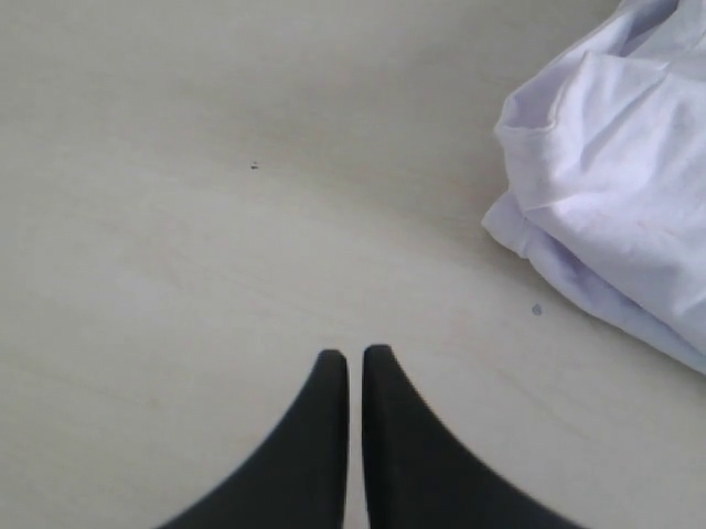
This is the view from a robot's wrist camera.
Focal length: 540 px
Prompt: Can you measure the surface at (188, 190) to the surface at (59, 320)? In inches, please.
Response: 3.7 inches

Prompt: Can you measure the surface at (329, 160) to the surface at (291, 79)? In inches, please.
Response: 2.6 inches

Prompt: Can you measure the surface at (288, 269) to the surface at (427, 166)? In inches, please.
Response: 3.6 inches

